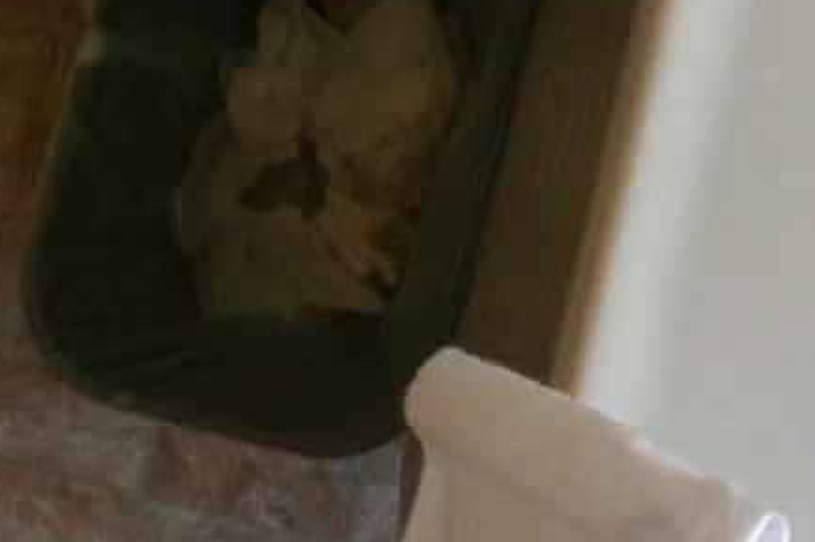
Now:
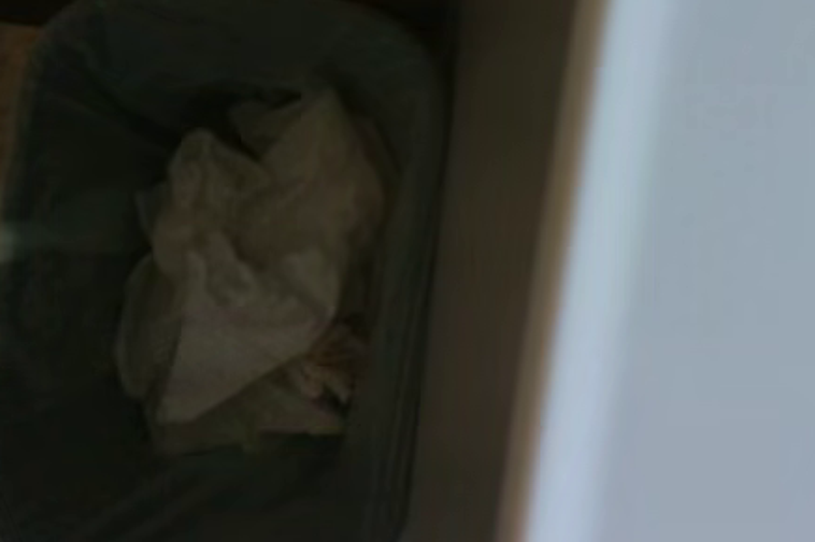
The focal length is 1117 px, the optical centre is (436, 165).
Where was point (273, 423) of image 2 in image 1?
[317, 293]
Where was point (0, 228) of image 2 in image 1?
[90, 31]
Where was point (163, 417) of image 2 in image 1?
[210, 273]
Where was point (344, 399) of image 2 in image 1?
[391, 282]
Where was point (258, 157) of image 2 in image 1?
[342, 31]
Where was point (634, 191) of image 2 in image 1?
out of view
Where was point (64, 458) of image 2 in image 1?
[115, 277]
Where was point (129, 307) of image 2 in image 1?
[194, 160]
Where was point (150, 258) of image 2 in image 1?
[223, 115]
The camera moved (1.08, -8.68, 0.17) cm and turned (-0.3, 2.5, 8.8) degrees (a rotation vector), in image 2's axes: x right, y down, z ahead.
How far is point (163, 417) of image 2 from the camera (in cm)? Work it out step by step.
In image 1: (210, 273)
Lens distortion: small
Corrected for the turn = (210, 273) rotated by (0.3, -2.5, -8.8) degrees = (178, 305)
Shift in y = 305 - 417 = -112 px
Pixels from centre = 305 - 165 = 140 px
Depth = (focal length × move down - pixels from centre × move ahead) / shift = (1117 × (-8.68) - 140 × 0.17) / (-112) = (-9695.56 - 23.8) / (-112) = -9719.36 / (-112) = 86.8 cm
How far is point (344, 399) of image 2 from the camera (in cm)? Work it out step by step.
In image 1: (391, 282)
Lens distortion: small
Corrected for the turn = (391, 282) rotated by (0.3, -2.5, -8.8) degrees = (360, 286)
Shift in y = 286 - 399 = -113 px
Pixels from centre = 286 - 165 = 121 px
Depth = (focal length × move down - pixels from centre × move ahead) / shift = (1117 × (-8.68) - 121 × 0.17) / (-113) = (-9695.56 - 20.57) / (-113) = -9716.13 / (-113) = 86.0 cm
